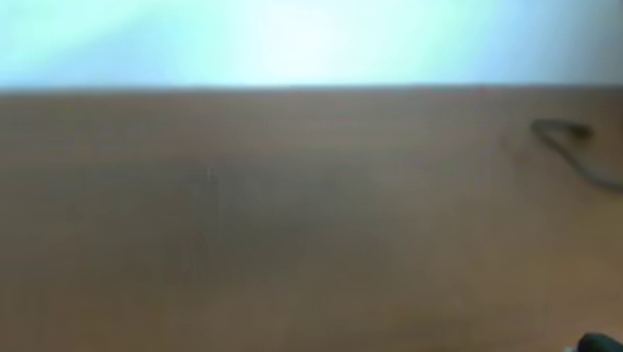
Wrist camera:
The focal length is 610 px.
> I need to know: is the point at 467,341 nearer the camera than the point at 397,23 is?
Yes
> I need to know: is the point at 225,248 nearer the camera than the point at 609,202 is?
Yes
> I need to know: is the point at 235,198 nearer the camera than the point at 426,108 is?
Yes
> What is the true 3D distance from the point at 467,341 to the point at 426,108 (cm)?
37.7 cm
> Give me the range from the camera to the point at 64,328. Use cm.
33.3 cm
